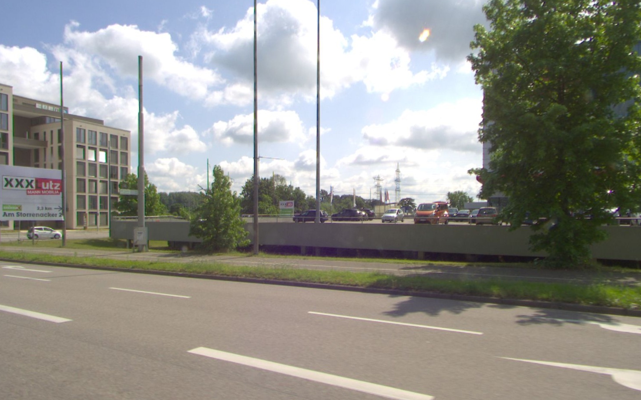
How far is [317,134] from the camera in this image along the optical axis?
943 inches

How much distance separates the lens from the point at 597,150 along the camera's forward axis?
38.5 feet

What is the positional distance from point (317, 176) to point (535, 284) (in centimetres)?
1568

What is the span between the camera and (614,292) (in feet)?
26.9

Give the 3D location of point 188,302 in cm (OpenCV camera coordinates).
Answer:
(-268, 200, 854)

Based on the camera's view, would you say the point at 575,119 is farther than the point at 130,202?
No

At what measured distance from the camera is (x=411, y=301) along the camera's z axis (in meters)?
8.78

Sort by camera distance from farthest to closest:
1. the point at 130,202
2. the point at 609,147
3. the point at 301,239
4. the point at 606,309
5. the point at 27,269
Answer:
the point at 130,202, the point at 301,239, the point at 27,269, the point at 609,147, the point at 606,309

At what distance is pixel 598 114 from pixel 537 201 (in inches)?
112

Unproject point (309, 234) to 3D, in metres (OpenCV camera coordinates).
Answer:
(-0.61, 1.84, 23.60)

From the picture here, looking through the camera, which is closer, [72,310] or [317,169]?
[72,310]

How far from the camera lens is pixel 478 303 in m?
8.58

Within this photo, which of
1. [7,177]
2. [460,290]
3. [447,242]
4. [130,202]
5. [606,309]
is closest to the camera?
[606,309]

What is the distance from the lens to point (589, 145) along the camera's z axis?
11.2 metres

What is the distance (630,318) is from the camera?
23.9 feet

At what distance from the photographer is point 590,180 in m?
12.1

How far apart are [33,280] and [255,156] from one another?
9.52 meters

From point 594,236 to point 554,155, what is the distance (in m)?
2.49

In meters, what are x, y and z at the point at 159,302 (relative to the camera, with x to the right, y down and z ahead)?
(-3.26, 2.00, 8.52)

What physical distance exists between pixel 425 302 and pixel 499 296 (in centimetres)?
147

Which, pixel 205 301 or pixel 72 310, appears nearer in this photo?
pixel 72 310

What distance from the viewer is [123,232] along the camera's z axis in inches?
1247

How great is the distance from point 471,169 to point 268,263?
7.72m
